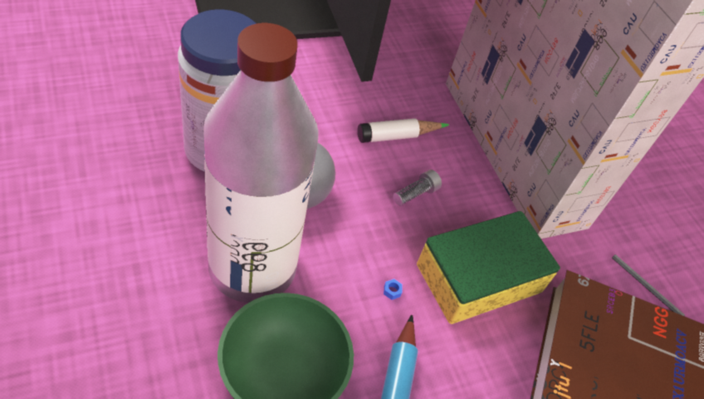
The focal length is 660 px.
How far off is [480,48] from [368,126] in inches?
4.75

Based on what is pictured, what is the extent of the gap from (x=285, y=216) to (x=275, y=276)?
0.229 ft

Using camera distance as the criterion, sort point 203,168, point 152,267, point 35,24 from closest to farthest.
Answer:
point 152,267, point 203,168, point 35,24

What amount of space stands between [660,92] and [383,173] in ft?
0.751

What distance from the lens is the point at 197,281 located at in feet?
1.584

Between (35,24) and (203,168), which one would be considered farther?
(35,24)

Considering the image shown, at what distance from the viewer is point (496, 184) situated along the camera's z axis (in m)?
0.586

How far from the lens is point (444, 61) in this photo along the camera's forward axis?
677 mm

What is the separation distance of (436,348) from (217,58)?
10.05 inches

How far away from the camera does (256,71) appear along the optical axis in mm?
330

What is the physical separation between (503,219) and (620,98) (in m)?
0.129

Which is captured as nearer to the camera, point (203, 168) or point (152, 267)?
point (152, 267)

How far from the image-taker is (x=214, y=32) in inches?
18.25

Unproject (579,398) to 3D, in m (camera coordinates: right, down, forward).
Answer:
(0.152, 0.133, 0.444)

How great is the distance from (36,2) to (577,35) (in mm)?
498

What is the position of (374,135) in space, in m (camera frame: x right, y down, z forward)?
(0.020, -0.056, 0.582)

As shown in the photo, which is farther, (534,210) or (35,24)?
(35,24)

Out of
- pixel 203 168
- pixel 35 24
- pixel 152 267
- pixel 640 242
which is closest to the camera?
pixel 152 267

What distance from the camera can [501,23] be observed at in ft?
1.796

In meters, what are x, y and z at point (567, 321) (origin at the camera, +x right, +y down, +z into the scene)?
(0.155, 0.088, 0.479)

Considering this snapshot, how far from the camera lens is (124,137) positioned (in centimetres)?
55.4

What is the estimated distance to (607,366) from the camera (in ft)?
1.514

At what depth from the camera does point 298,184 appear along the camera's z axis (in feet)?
1.274
